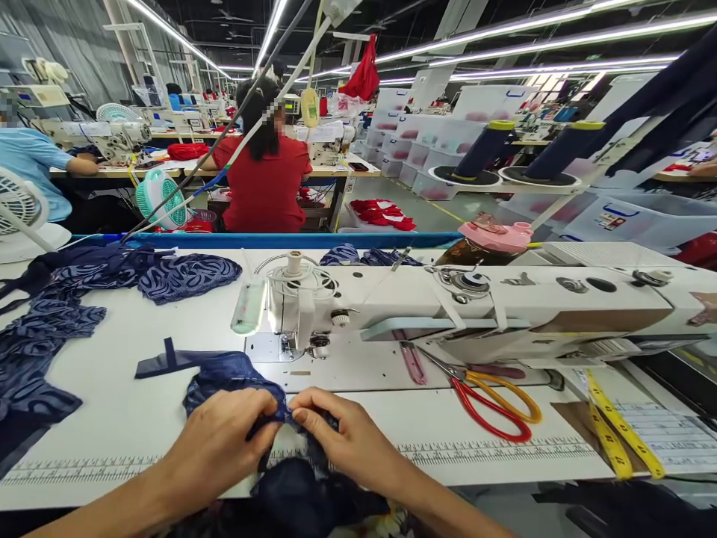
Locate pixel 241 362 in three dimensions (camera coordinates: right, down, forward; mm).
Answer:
(-162, 179, 305)

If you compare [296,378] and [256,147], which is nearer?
[296,378]

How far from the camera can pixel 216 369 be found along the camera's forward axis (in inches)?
11.21

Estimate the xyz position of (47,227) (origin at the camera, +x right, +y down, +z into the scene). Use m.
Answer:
(-0.757, -0.142, 0.380)

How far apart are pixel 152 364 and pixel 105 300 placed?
0.211m

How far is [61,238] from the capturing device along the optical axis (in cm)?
39.4

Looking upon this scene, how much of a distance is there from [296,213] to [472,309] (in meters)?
0.992

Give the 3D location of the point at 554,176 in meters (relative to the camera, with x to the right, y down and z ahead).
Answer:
(0.335, -0.222, 0.555)

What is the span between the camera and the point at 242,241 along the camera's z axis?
0.640 metres

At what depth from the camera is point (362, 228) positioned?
1785 mm

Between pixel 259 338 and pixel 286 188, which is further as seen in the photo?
pixel 286 188

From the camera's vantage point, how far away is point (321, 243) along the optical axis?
73.6cm

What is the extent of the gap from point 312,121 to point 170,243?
524 mm

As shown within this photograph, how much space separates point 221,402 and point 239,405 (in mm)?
19

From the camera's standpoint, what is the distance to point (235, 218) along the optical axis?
94.7cm

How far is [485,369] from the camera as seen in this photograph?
45.6cm

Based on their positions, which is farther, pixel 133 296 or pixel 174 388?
pixel 133 296

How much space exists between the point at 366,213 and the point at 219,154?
1161 millimetres

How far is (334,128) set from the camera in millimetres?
1218

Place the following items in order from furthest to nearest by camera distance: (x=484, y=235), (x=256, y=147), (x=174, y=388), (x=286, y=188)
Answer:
(x=286, y=188)
(x=256, y=147)
(x=484, y=235)
(x=174, y=388)

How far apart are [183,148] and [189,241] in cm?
98.4

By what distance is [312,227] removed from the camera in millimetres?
2107

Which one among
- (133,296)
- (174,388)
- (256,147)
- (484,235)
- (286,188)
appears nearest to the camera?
(174,388)
